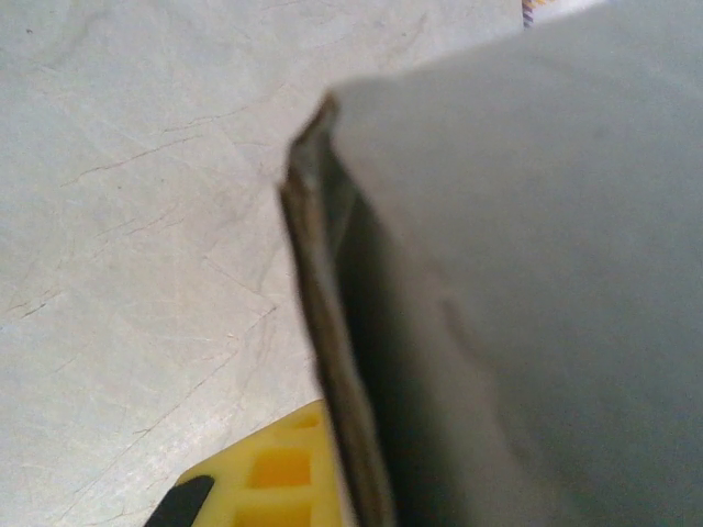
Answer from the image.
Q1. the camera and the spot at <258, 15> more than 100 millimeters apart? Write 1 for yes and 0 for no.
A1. 1

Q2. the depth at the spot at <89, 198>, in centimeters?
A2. Somewhere near 19.3 centimeters.

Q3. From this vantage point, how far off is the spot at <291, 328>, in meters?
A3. It's 0.282 meters away.

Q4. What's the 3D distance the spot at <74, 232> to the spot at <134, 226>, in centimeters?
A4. I get 2.6 centimeters.

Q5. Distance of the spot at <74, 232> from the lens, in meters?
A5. 0.189 meters, roughly.

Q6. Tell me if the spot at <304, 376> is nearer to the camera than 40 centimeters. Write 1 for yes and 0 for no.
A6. 1

